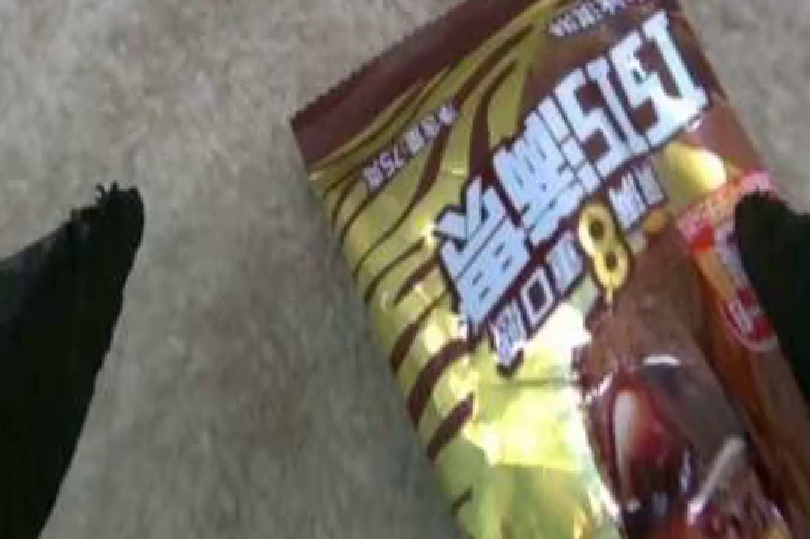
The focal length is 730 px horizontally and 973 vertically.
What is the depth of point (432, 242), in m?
0.127
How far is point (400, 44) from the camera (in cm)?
15.0
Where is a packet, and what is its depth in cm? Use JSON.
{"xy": [532, 173], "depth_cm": 12.5}
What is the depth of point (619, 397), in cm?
10.8
